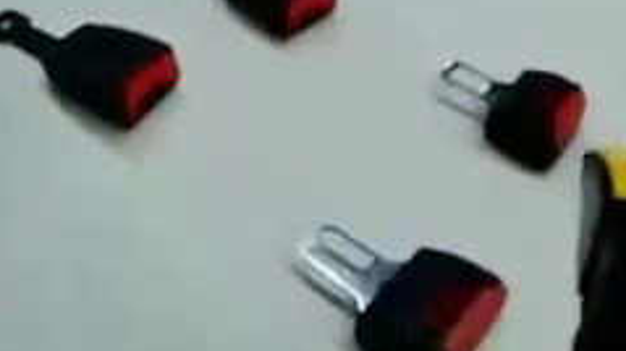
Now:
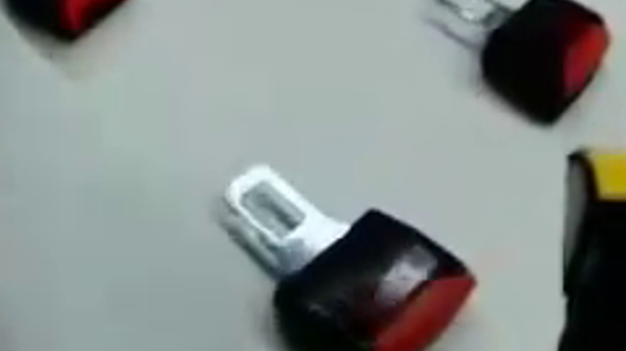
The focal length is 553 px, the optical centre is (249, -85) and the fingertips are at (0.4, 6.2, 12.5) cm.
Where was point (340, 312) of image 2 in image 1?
[409, 326]
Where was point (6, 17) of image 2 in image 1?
[58, 104]
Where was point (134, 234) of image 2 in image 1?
[220, 287]
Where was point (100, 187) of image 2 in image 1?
[181, 251]
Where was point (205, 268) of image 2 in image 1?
[283, 310]
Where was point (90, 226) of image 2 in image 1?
[178, 284]
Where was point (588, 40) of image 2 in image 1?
[569, 105]
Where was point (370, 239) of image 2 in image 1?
[425, 269]
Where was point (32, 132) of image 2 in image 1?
[105, 206]
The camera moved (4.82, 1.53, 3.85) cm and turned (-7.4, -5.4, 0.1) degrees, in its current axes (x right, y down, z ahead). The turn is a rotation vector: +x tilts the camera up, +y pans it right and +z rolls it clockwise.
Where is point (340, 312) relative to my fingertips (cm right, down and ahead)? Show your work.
Same point in image 1: (409, 326)
Lens distortion: too large to triangulate
Estimated depth ≈ 12.3 cm
Right of the camera ≈ 2.5 cm
Down from the camera ≈ 11.0 cm
From the fingertips = (right, down, depth) - fingertips = (2.5, 11.0, 12.3) - (0.4, 6.2, 12.5) = (2.1, 4.8, -0.2) cm
Between the fingers? no
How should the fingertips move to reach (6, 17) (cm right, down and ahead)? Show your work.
Same point in image 1: (58, 104)
Lens distortion: large, but it has little effect on this depth
Corrected for the turn = (58, 104) rotated by (7.4, 5.4, -0.1) degrees = (120, 24)
Parallax in x = 120 - 6 = 114 px
Pixels from centre = 120 - 249 = -129 px
Depth = (focal length * move right - pixels from centre * move ahead) / parallax = (553 * 4.82 - (-129) * 3.85) / 114 = (2665.46 - (-496.65)) / 114 = 3162.11 / 114 = 27.7 cm
Right of the camera ≈ -13.3 cm
Down from the camera ≈ 5.6 cm
From the fingertips = (right, down, depth) - fingertips = (-13.3, 5.6, 27.7) - (0.4, 6.2, 12.5) = (-13.7, -0.6, 15.2) cm
Between the fingers? no
